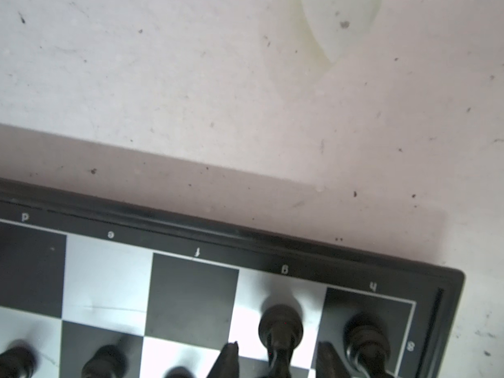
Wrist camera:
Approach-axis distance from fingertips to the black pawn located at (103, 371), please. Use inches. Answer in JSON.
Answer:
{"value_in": 0.4}
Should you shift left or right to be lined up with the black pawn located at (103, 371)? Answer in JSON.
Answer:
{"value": "left"}
